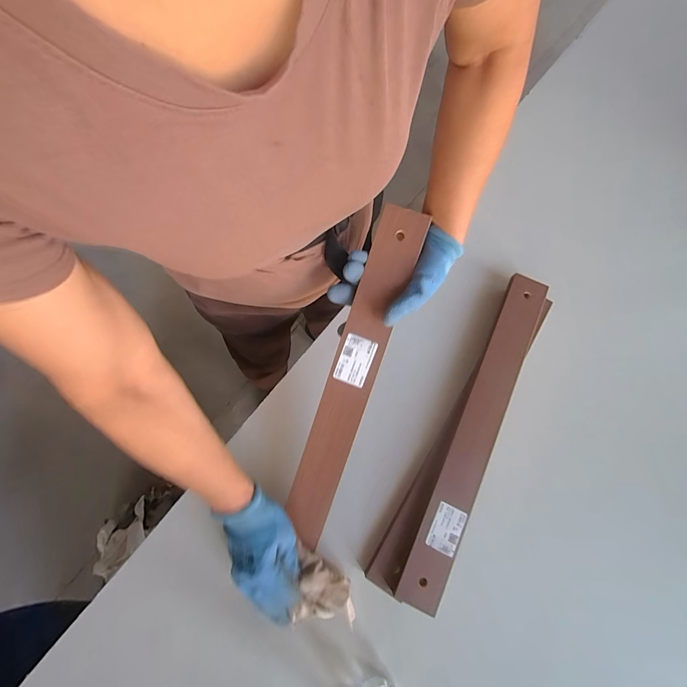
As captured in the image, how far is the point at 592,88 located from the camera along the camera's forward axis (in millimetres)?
1052

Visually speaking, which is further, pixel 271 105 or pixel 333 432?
pixel 333 432

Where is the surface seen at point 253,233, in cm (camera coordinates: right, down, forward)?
(-6.8, -8.3, 25.1)

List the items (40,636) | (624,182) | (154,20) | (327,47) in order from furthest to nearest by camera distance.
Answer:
(624,182), (40,636), (327,47), (154,20)

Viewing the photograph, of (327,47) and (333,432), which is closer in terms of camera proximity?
(327,47)

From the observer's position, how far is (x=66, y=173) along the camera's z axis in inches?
6.06

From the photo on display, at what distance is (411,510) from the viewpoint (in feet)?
1.591

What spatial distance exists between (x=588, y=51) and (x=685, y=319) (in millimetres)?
875

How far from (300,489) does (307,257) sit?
306 mm

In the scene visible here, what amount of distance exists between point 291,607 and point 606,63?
1593 mm

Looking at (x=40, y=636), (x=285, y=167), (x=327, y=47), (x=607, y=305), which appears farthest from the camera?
(x=607, y=305)

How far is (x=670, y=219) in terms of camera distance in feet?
3.015

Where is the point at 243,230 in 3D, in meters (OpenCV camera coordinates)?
(-0.073, -0.082, 0.242)

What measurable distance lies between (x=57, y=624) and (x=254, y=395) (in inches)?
29.74

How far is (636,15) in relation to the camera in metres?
0.945

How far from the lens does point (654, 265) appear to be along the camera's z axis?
0.975m

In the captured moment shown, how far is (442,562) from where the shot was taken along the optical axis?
1.493ft

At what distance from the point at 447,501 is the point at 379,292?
31.2 cm

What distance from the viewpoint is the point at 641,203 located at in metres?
0.974

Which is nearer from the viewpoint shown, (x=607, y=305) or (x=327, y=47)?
(x=327, y=47)

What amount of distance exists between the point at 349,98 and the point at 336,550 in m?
0.542

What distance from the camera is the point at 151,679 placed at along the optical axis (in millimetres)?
464

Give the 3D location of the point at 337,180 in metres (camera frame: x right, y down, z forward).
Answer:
(-0.005, -0.125, 0.254)
